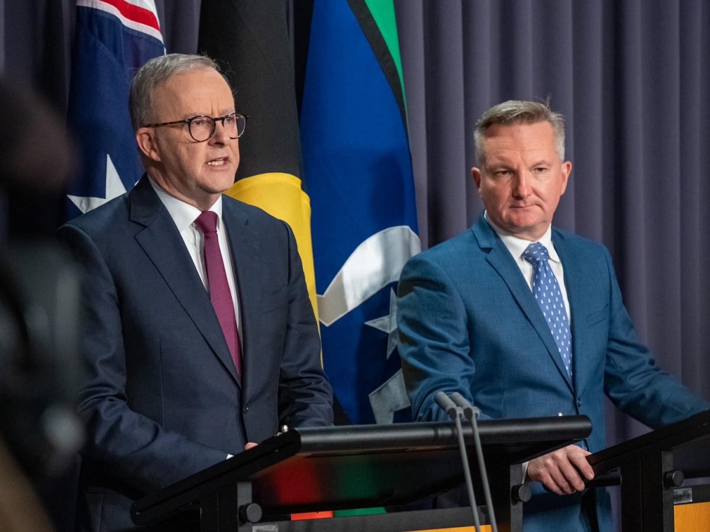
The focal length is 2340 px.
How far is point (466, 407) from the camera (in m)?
3.297
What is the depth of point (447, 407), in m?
3.293
